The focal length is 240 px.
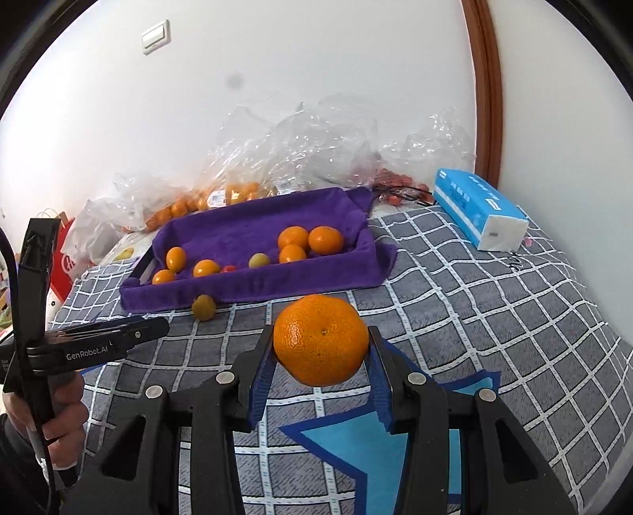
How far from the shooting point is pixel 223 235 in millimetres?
384

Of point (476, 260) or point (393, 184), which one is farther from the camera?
point (393, 184)

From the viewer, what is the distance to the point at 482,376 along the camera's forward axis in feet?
0.459

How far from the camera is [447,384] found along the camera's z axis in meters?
0.152

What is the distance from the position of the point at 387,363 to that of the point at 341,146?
375 millimetres

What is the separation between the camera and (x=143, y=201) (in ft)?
1.284

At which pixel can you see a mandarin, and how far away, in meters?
[319,340], 0.096 meters

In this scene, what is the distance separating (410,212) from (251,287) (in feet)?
0.867

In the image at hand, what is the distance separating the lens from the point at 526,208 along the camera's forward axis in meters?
0.391

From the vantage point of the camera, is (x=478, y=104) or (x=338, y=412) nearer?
(x=338, y=412)

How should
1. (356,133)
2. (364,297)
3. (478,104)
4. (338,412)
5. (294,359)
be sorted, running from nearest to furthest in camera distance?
1. (294,359)
2. (338,412)
3. (364,297)
4. (356,133)
5. (478,104)

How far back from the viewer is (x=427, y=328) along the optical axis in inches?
7.63

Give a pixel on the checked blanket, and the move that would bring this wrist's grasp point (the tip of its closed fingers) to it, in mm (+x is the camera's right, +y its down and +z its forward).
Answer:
(495,317), offset (165, 8, 58)

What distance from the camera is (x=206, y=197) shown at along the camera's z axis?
492 mm

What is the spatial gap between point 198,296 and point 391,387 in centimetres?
23.1

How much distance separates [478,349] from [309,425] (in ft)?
0.479

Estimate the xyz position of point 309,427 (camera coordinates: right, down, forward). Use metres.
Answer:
(-0.008, 0.107, 0.141)

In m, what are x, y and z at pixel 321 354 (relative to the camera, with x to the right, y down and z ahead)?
(0.000, 0.034, 0.094)

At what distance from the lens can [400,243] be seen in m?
0.306
